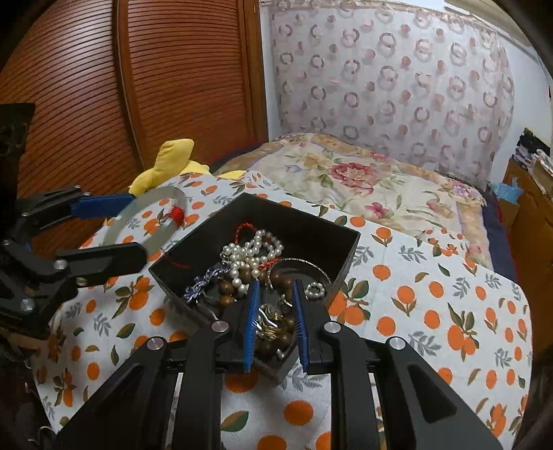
camera to pixel (233, 352) distance pls
Answer in a sentence.

From where the picture was taken, pixel (233, 352) is about 70mm away.

From where this photo was taken, how far away is pixel (254, 80)? Answer in a sentence.

The range from the camera to pixel (254, 80) is 1074mm.

Is pixel (303, 145) located more distant from the camera compared to pixel (171, 219)? (Y/N)

Y

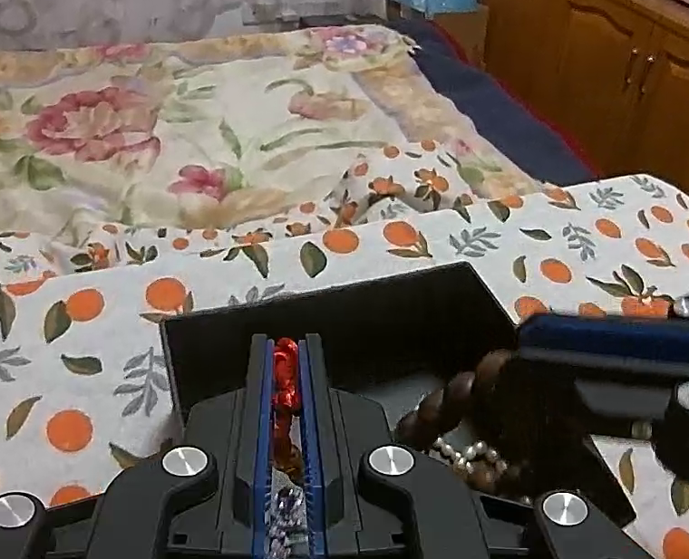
camera to pixel (574, 193) distance pls
Answer in a sentence.

From where the picture was taken, pixel (574, 193) is about 391mm away.

From where this photo was taken, how far away is pixel (456, 503)? Answer in a sentence.

The range from the camera to pixel (456, 503) is 74mm.

Is pixel (657, 34) located more distant from the camera compared to pixel (210, 92)? (Y/N)

Y

